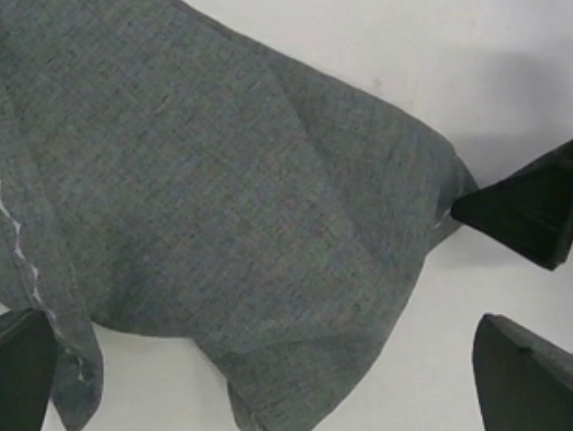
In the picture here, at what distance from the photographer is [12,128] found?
0.346 m

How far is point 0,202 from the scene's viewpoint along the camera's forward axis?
0.342 meters

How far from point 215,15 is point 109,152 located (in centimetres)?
11.2

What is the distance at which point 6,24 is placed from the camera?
1.143 feet

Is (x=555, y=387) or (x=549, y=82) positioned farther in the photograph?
(x=549, y=82)

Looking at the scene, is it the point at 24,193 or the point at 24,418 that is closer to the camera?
the point at 24,418

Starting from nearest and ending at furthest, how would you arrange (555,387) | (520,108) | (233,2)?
(555,387) → (233,2) → (520,108)

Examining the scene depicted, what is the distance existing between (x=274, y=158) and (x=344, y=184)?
0.188 ft

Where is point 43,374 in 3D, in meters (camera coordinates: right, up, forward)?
(-0.049, -0.032, 0.144)

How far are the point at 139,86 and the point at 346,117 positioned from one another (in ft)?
0.435

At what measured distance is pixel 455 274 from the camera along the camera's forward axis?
0.520 meters

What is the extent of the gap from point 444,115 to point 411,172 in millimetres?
82

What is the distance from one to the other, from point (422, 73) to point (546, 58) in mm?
124

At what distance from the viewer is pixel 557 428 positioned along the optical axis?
0.103 metres

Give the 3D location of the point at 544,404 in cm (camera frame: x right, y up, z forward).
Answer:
(3.9, -2.9, 10.9)

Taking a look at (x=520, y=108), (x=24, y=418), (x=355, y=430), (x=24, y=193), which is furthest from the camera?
(x=520, y=108)

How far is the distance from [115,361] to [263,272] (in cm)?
9.7

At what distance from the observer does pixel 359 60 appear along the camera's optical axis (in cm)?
48.1

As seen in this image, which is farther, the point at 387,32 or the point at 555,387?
the point at 387,32

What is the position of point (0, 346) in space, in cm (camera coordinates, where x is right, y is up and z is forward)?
(-4.9, -2.2, 12.2)

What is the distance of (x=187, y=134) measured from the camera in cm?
39.2

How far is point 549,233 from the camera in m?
0.432

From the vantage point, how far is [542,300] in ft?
1.847
